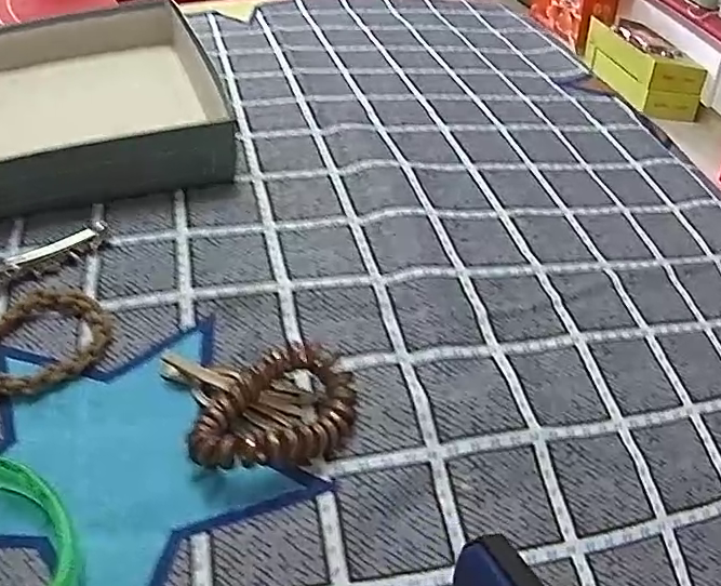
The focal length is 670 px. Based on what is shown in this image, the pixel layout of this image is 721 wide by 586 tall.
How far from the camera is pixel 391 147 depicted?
15.03 inches

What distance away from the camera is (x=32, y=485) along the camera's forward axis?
6.93 inches

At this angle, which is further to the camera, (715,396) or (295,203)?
(295,203)

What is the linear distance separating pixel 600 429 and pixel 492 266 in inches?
3.77

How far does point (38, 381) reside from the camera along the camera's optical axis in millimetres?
207

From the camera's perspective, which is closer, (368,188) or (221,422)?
(221,422)

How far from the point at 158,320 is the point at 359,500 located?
0.105 meters

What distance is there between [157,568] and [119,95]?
12.75 inches

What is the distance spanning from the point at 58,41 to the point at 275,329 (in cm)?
31.3

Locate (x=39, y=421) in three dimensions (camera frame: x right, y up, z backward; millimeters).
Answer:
(-106, -42, -200)

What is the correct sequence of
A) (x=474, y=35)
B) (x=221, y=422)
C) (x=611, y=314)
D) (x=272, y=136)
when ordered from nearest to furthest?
(x=221, y=422), (x=611, y=314), (x=272, y=136), (x=474, y=35)

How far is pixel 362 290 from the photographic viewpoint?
276 millimetres

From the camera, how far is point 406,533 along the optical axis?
0.629 feet

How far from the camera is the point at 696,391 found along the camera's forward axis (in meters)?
0.263

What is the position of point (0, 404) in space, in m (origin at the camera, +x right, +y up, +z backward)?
(-0.122, -0.038, -0.202)

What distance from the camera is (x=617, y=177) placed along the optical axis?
1.322 feet

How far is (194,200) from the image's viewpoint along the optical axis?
312 mm

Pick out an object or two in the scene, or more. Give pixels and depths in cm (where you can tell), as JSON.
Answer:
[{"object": "silver hair clip", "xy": [43, 254], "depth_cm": 25.8}, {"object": "woven ring", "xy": [32, 337]}, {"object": "brown bead bracelet", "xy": [276, 411]}]
